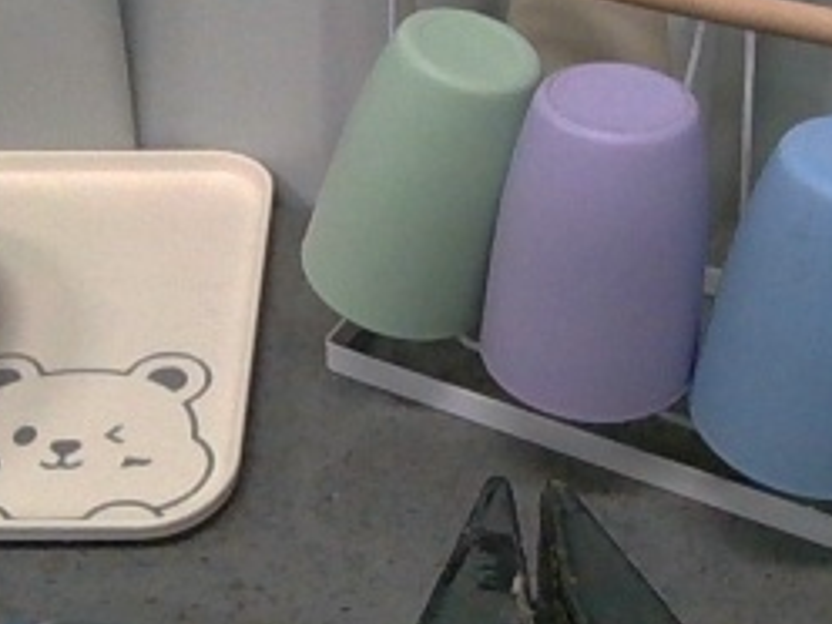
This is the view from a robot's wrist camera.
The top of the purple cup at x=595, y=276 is 16 centimeters above the table.
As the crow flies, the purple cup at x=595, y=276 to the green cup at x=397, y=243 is 8 centimeters.
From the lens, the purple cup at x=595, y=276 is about 42 centimeters away.
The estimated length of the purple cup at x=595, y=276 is 12 centimeters.
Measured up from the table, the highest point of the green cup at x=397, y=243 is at 16 centimeters.
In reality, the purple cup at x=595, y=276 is 7 centimeters wide.
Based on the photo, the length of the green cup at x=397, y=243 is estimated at 12 centimeters.
